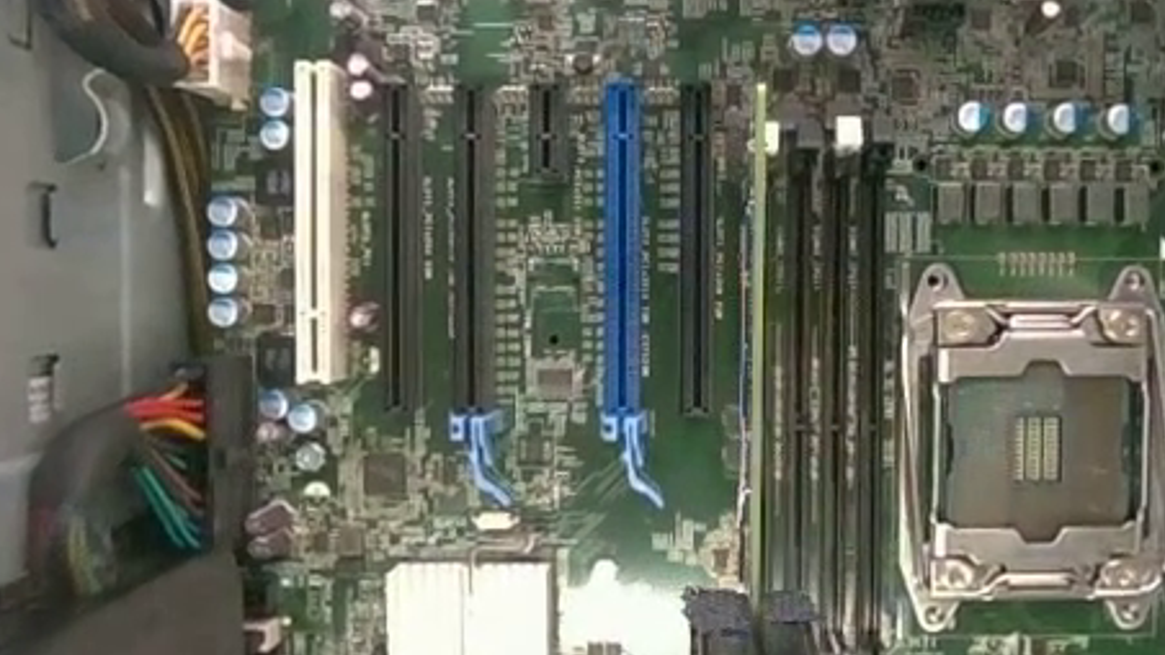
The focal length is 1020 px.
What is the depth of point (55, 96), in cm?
22.6
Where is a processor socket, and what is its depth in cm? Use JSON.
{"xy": [1039, 486], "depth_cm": 28.3}
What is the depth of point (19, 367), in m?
0.215
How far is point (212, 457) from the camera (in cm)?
26.0
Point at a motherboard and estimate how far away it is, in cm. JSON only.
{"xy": [810, 256], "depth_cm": 28.2}
